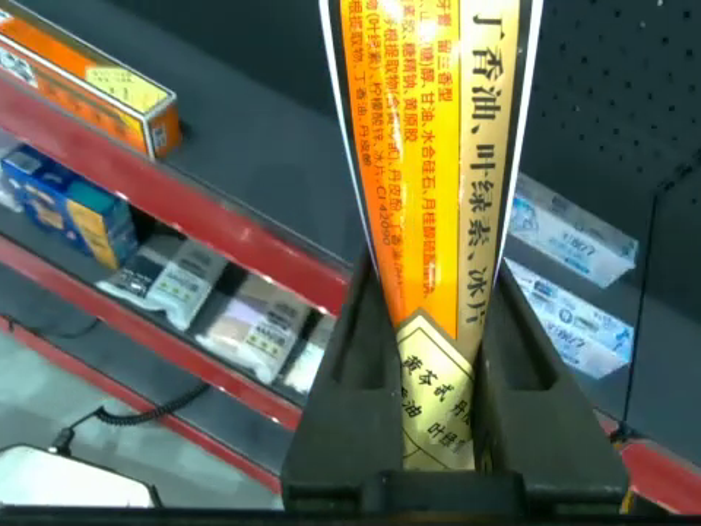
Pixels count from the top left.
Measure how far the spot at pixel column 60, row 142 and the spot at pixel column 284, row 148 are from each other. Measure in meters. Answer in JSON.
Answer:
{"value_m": 0.177}
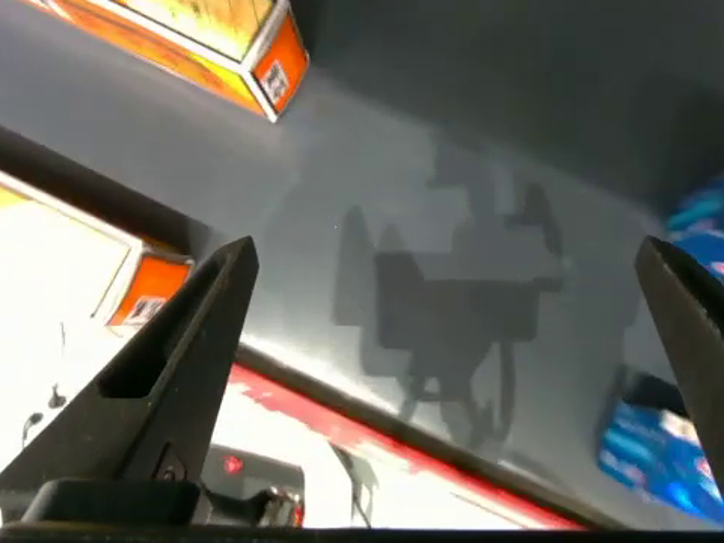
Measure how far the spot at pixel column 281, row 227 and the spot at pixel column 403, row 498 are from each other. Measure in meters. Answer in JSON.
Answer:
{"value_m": 0.139}
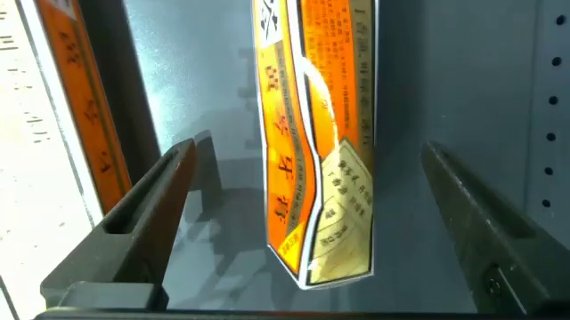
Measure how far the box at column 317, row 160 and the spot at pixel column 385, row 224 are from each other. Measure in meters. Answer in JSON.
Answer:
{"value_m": 0.108}
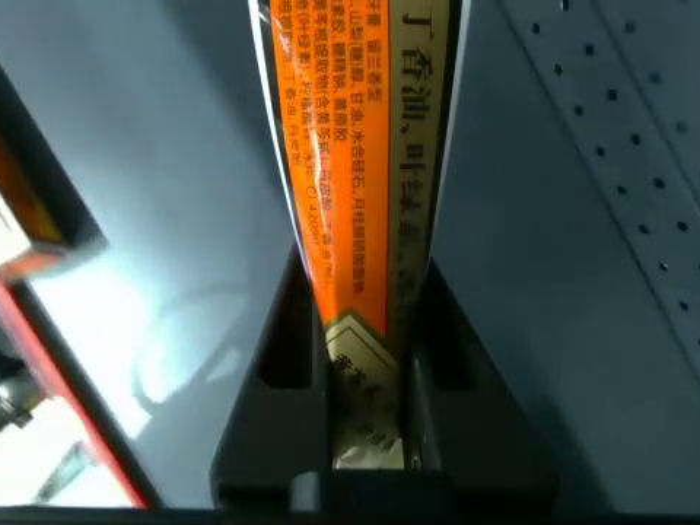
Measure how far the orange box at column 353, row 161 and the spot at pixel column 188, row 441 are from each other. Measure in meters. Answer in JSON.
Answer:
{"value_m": 0.219}
